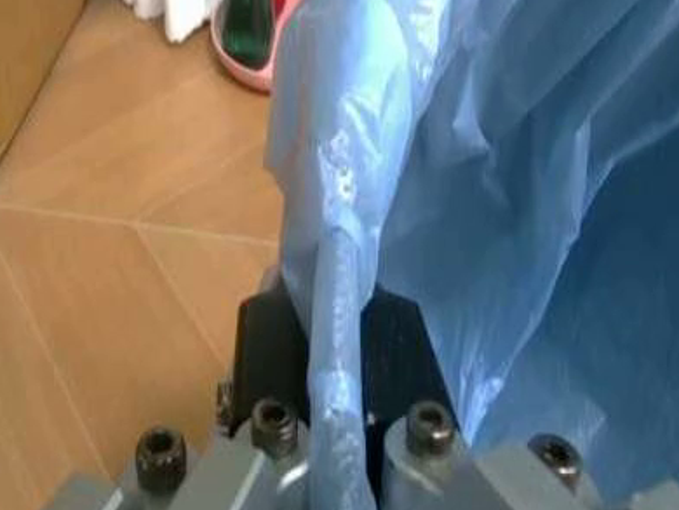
- pixel 138,366 camera range (mm): 548
- real distance pixel 354,329 to pixel 295,453 (mm): 19
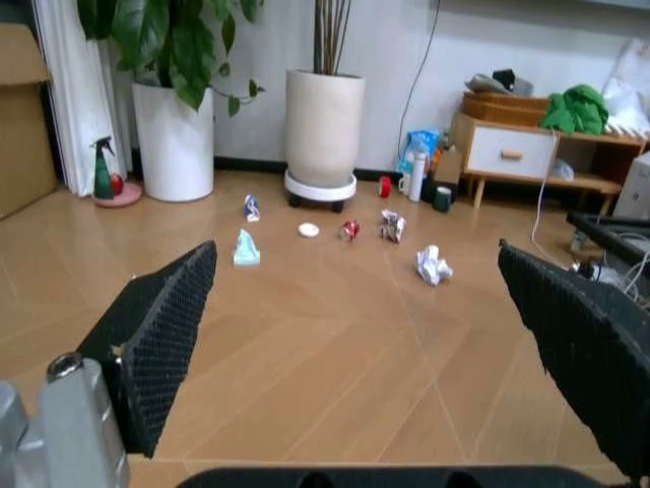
- pixel 341,99 camera range (mm): 1510
- real distance pixel 499,403 to pixel 341,99 (mm): 1122
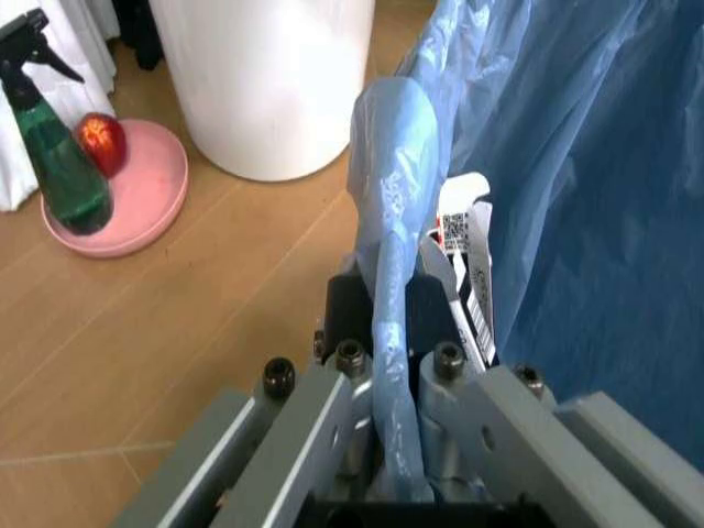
- pixel 106,111 camera range (mm): 588
- real distance pixel 587,52 to pixel 306,439 (mm): 182
